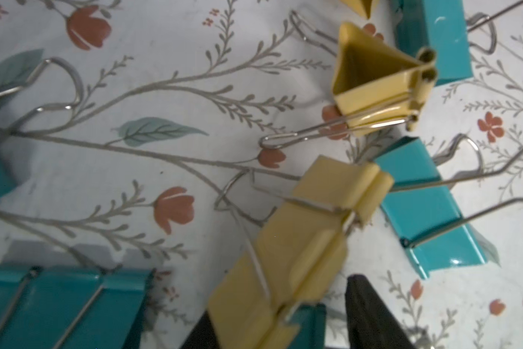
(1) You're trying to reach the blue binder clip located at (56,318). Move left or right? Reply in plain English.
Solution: Left, as far as I can tell.
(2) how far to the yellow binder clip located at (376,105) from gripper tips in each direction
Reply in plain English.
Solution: About 1.2 inches to the right, 2.3 inches up and 0.9 inches forward.
